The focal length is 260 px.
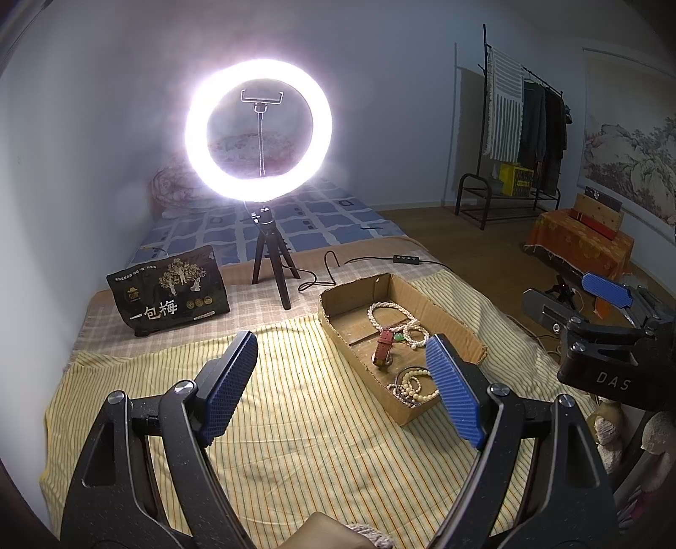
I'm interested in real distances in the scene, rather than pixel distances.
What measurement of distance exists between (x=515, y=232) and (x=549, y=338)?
1232 millimetres

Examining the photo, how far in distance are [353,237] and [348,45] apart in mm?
1459

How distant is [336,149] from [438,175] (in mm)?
971

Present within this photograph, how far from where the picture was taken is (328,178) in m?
1.764

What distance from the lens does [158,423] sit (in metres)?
0.061

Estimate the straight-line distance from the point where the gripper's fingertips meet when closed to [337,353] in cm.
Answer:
30.6

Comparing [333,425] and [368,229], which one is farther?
[368,229]

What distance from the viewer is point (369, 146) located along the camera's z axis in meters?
1.741

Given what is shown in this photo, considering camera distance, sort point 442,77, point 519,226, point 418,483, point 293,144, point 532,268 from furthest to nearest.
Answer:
point 519,226 → point 442,77 → point 532,268 → point 293,144 → point 418,483

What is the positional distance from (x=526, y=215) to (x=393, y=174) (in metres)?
1.563

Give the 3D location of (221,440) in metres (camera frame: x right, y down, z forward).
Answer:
(-0.158, 0.234, 0.268)

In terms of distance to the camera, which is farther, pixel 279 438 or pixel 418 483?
pixel 279 438

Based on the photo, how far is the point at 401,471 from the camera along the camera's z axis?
0.790 ft

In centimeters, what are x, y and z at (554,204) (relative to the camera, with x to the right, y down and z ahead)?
(264.3, -76.5, 229.9)

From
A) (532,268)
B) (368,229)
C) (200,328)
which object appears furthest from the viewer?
(532,268)

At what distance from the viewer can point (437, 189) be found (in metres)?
2.129

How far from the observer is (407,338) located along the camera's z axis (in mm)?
429

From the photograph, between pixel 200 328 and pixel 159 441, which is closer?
pixel 159 441

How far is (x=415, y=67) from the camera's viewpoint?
1.494 m

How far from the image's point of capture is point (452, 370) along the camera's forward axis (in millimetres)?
93

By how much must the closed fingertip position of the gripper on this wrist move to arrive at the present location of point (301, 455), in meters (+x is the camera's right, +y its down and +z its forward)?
(-0.046, 0.203, 0.133)

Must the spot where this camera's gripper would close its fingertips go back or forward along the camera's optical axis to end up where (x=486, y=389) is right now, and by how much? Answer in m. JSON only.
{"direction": "back", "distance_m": 0.053}

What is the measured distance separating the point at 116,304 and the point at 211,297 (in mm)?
208

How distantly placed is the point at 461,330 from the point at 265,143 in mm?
1099

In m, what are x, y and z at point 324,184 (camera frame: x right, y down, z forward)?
(-0.085, -0.488, 1.499)

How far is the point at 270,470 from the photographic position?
24.0 cm

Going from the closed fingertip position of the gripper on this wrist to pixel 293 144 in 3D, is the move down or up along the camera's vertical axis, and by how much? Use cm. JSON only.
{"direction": "up", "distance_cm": 25.0}
